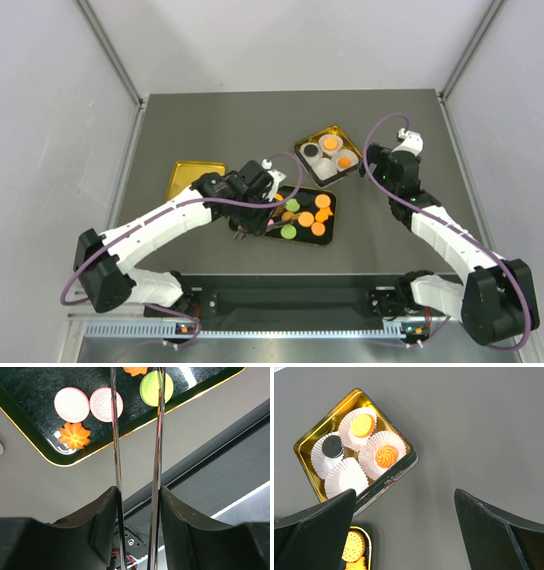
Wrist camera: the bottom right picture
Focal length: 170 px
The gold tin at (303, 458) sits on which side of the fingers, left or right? left
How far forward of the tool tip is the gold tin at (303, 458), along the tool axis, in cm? 13.6 centimetres
